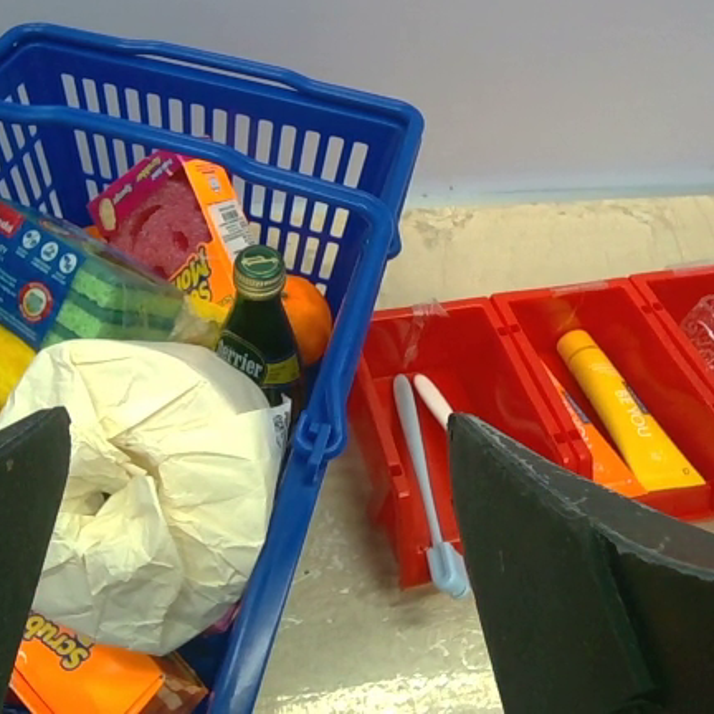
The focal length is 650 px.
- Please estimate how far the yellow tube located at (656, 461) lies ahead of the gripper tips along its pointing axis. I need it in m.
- Roughly 0.139 metres.
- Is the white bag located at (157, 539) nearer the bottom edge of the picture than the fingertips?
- Yes.
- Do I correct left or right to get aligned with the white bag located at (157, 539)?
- Left.
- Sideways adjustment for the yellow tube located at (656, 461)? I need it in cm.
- Right 26.1 centimetres.
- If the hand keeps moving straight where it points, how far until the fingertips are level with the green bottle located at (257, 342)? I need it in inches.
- Roughly 6.0 inches.
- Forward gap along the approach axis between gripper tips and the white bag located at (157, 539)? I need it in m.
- Roughly 0.010 metres.
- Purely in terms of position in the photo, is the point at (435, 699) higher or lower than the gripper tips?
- Lower.
